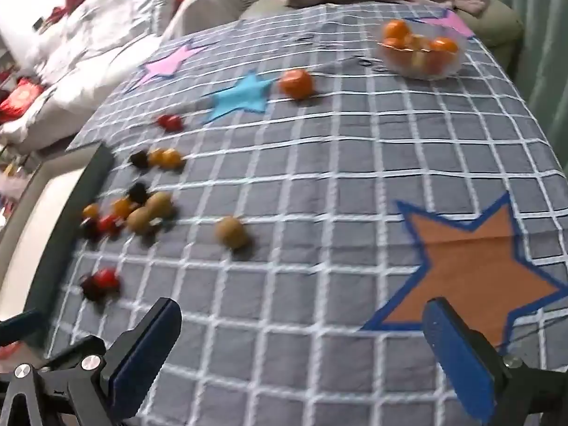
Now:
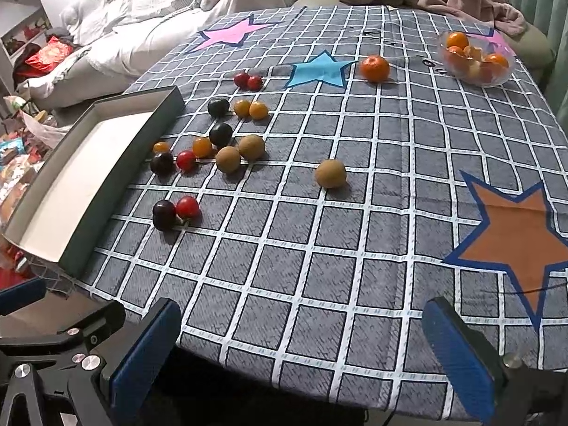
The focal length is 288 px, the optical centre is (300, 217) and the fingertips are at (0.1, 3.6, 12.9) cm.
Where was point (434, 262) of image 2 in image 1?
[349, 332]
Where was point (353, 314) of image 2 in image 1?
[255, 393]
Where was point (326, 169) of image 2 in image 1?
[223, 228]
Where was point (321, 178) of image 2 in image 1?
[220, 237]
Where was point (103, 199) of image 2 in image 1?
[47, 268]
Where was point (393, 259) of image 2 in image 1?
[298, 332]
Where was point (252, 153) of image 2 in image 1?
[163, 212]
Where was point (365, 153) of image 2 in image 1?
[277, 196]
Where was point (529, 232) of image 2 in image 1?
[486, 269]
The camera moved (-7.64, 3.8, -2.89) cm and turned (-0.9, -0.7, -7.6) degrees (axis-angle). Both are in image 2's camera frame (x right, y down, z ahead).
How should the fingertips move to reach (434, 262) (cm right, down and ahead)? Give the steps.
Match in image 1: (349, 332)
Lens distortion: too large to triangulate
Depth by eye ≈ 19.7 cm
Right of the camera ≈ 10.0 cm
Down from the camera ≈ 3.3 cm
Offset = (right, down, depth) - fingertips = (10.0, 3.3, 19.7) - (0.1, 3.6, 12.9) = (9.9, -0.3, 6.8) cm
Is that point where the fingertips would close? no
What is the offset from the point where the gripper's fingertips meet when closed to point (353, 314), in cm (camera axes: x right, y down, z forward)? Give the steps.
Match in image 1: (255, 393)
Lens distortion: too large to triangulate
Depth by eye ≈ 18.6 cm
Right of the camera ≈ 3.6 cm
Down from the camera ≈ 6.6 cm
Offset = (right, down, depth) - fingertips = (3.6, 6.6, 18.6) - (0.1, 3.6, 12.9) = (3.5, 3.0, 5.7) cm
Is that point where the fingertips would close? no
